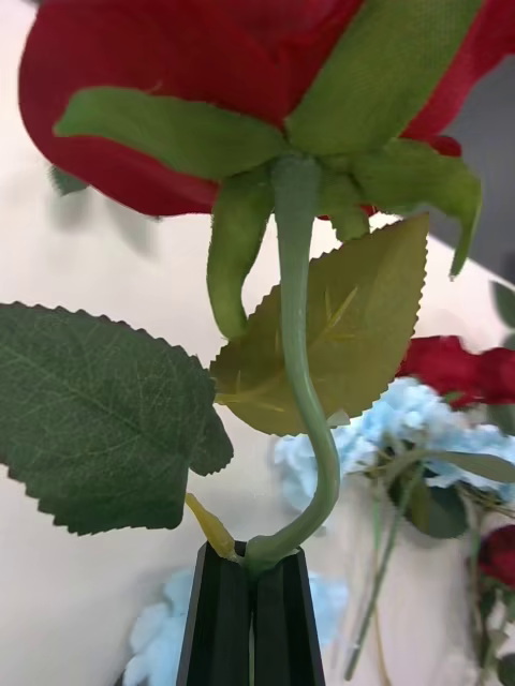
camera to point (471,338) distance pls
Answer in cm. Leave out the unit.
54.4
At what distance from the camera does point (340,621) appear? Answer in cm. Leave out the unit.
36.0
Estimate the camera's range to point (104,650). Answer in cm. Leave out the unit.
26.7
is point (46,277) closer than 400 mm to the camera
Yes.
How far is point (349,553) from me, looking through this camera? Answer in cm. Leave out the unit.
37.9
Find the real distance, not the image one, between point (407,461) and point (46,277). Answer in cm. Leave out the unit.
29.7
